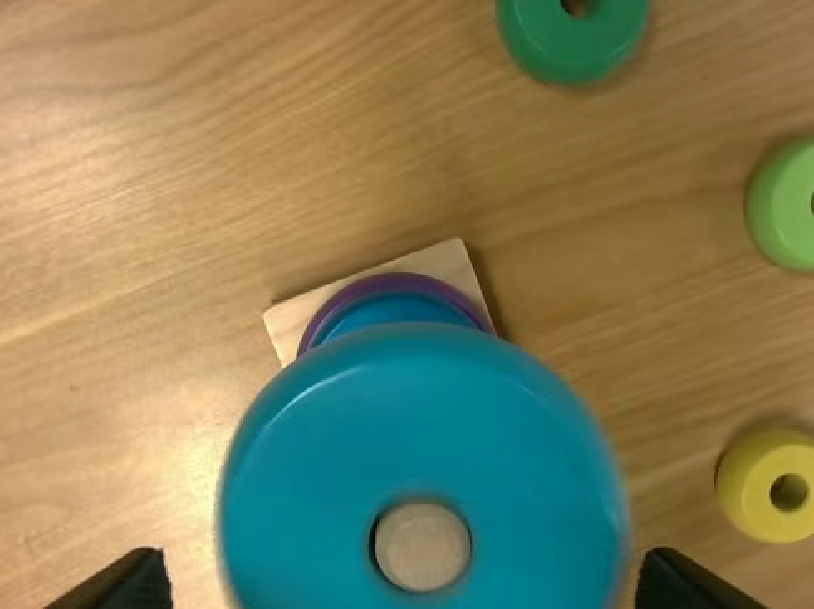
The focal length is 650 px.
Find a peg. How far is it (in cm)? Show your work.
Position in the image: (421, 546)
Edge pixels: (376, 545), (469, 545)
Apparent size = 469 - 376 = 93 px
Actual size: about 1.4 cm
Depth = focal length * actual size / apparent size = 650 * 1.4 / 93 = 9.8 cm
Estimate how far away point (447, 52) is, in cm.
26.0
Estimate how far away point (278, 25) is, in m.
0.256
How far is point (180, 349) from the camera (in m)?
0.274
